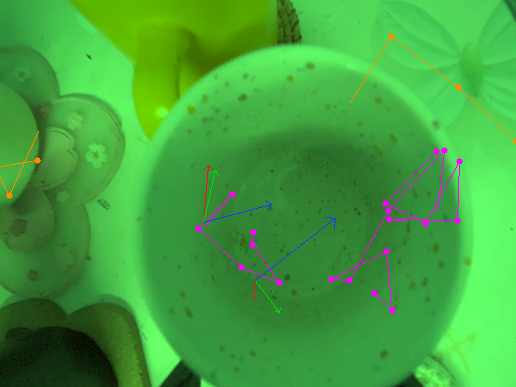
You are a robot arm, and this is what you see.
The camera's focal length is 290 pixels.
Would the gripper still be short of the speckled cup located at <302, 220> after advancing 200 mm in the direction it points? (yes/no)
No.
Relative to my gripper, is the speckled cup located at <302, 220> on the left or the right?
Right.
